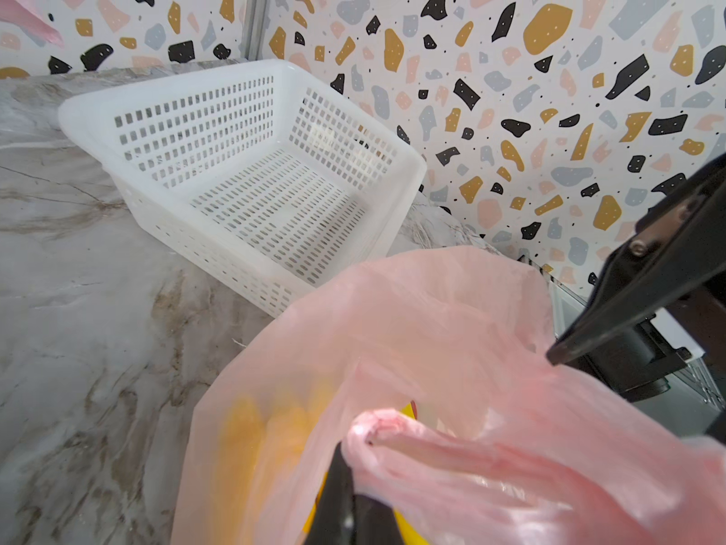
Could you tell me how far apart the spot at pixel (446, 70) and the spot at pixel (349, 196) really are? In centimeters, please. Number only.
30.4
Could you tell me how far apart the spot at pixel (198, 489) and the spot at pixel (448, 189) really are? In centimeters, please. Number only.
64.6
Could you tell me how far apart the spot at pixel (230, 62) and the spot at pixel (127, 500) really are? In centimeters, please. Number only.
67.1
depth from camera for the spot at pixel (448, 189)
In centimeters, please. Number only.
68.4
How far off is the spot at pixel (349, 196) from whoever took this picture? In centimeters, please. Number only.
50.2
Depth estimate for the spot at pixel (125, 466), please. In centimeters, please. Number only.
19.8
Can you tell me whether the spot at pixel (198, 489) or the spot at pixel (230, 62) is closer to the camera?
spot at pixel (198, 489)
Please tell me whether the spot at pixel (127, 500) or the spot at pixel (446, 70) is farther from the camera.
spot at pixel (446, 70)
